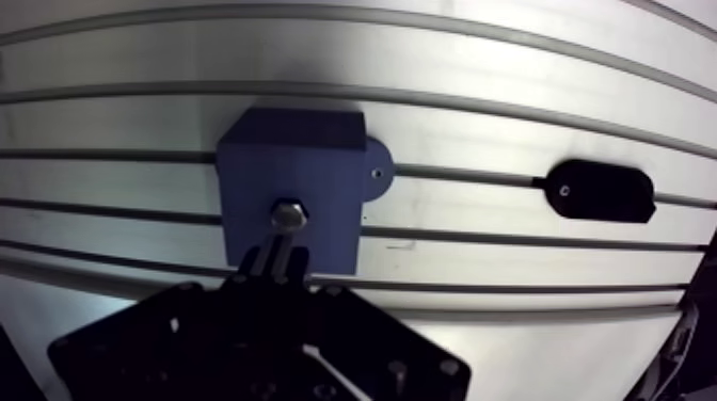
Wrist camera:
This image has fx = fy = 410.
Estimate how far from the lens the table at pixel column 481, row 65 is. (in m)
0.24m
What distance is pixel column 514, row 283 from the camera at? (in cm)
32cm
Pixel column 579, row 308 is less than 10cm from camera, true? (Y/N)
N
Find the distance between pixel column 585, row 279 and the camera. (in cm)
32cm
